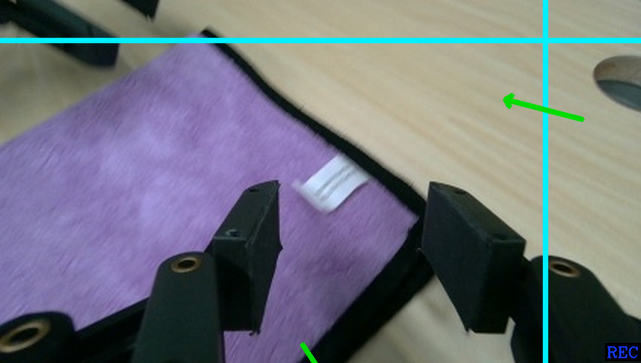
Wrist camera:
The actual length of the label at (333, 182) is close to 3.0 cm.
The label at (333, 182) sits 15.0 cm from the camera.
